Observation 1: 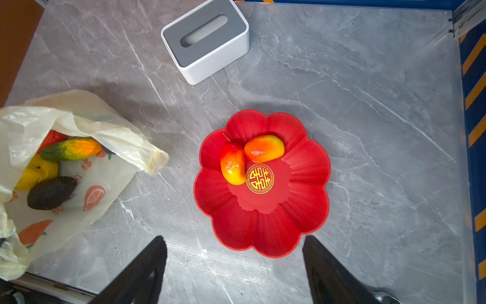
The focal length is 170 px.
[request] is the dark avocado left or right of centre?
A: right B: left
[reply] B
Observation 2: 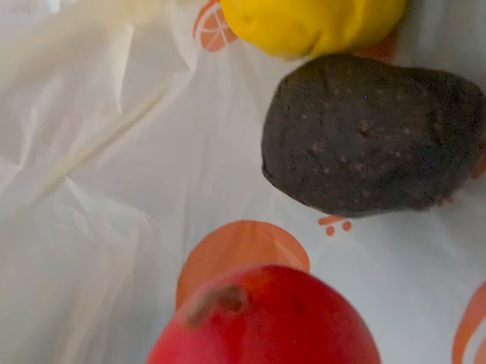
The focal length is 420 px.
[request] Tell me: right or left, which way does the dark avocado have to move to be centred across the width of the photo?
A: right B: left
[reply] B
